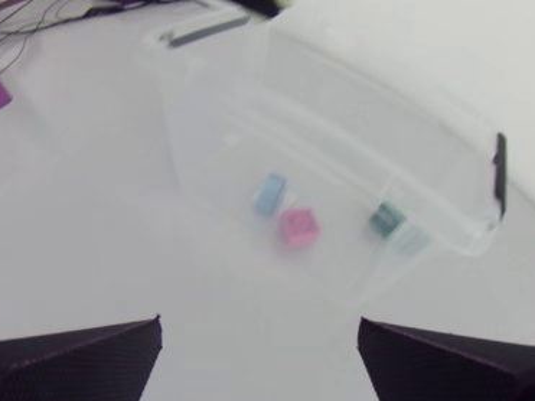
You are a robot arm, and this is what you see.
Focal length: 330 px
### gripper aperture needed for the pink brick at (297, 218) in centimeters? Number only.
3.9

